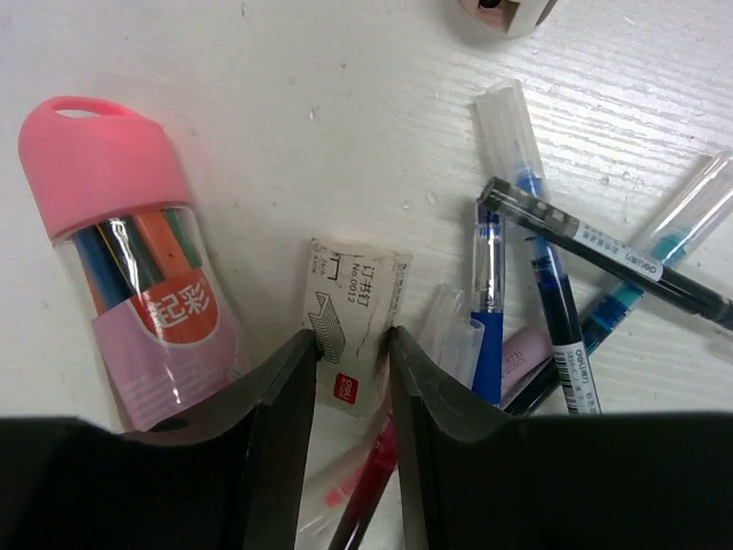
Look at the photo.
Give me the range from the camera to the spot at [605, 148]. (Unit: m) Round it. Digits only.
0.15
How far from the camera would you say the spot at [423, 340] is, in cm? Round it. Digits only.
16
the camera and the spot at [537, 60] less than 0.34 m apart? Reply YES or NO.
YES.
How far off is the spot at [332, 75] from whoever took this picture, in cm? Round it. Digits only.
15
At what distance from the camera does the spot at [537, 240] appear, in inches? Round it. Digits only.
6
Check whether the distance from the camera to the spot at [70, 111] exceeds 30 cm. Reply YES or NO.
NO.
